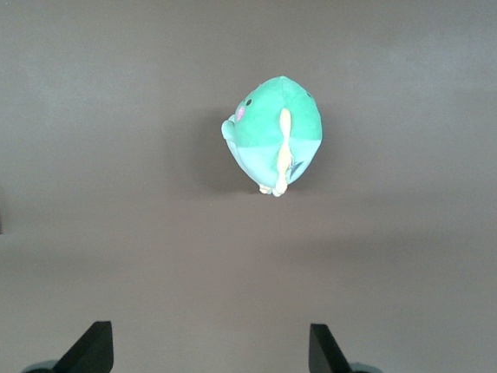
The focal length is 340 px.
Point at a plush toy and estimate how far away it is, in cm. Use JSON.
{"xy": [273, 132], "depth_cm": 36.3}
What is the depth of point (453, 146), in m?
0.550
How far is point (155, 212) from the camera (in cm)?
56.5
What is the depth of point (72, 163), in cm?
54.3
